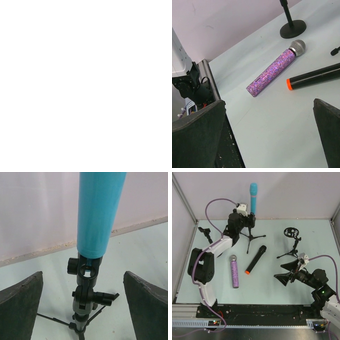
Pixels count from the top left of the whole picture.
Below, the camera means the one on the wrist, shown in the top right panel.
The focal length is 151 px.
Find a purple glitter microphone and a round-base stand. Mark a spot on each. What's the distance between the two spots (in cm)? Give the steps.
Purple glitter microphone: at (274, 68), depth ≈ 45.9 cm
Round-base stand: at (292, 28), depth ≈ 60.8 cm
Offset across the image ≈ 19.6 cm
Depth offset = 60.8 − 45.9 = 14.9 cm
Straight-line distance = √(offset across the image² + depth offset²) = √(19.6² + 14.9²) = 24.6 cm
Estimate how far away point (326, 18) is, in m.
0.583
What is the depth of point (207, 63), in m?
0.747
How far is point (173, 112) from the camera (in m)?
0.584
